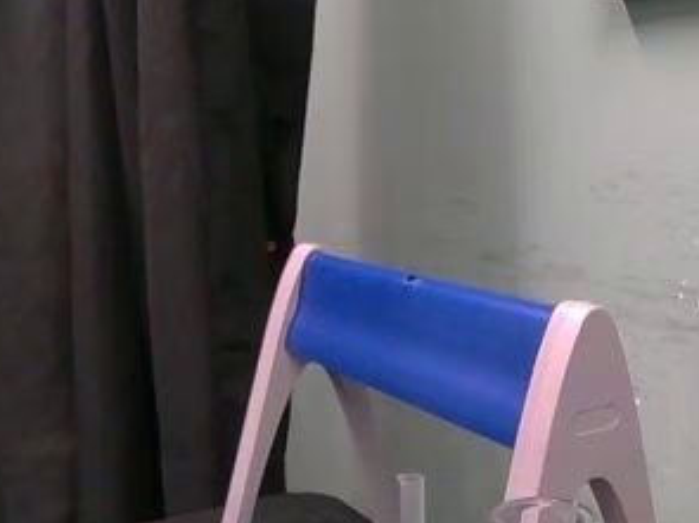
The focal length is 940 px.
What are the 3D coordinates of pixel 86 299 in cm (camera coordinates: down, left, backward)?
(4.3, 29.4, -111.2)

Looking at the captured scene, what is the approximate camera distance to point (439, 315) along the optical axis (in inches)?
19.69

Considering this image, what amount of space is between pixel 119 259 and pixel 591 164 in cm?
54.6

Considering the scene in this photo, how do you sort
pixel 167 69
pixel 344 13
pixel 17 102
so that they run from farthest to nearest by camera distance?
pixel 344 13, pixel 17 102, pixel 167 69

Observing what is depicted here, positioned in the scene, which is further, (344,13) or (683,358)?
(344,13)

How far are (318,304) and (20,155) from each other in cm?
68.6

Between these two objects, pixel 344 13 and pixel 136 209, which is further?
pixel 344 13

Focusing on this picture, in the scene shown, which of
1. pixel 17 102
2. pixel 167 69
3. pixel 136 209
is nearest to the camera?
pixel 167 69

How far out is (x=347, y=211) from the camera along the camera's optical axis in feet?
4.801

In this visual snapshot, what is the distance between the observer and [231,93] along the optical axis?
1.035 m

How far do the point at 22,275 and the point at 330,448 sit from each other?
0.569 metres

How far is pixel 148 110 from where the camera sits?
1015mm

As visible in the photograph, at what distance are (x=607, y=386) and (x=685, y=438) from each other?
49.2cm

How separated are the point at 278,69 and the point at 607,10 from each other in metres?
0.500

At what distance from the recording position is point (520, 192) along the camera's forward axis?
1.058m

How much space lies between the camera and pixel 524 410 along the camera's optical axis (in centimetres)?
41.4

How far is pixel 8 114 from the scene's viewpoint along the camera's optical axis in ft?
3.894

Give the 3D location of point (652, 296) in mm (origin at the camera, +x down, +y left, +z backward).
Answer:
(34, -294, -877)

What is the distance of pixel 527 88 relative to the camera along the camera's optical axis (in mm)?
1032

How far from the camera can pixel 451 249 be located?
119.9cm

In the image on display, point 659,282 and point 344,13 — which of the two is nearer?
point 659,282

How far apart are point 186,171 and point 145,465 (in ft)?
1.198

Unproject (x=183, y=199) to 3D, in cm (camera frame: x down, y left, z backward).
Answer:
(-6.4, 17.0, -101.2)
